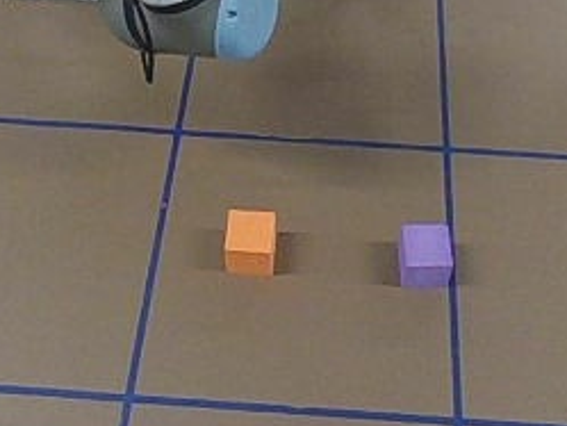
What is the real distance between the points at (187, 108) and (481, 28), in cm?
49.5
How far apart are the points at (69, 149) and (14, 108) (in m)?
0.121
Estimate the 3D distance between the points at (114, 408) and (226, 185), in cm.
34.2
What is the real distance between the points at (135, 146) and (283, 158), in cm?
21.8
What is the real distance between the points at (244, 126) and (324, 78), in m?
0.152
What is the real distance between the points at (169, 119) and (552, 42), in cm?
62.4
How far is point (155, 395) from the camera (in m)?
1.022
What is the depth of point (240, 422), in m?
1.001
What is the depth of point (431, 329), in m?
1.070
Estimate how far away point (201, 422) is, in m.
1.000
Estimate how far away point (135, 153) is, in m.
1.227
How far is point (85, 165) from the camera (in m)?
1.215
